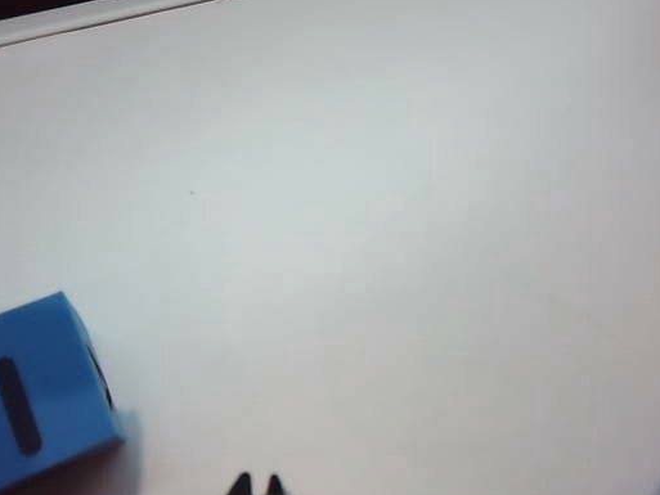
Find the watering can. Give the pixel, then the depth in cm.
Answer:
I can't see the watering can here.
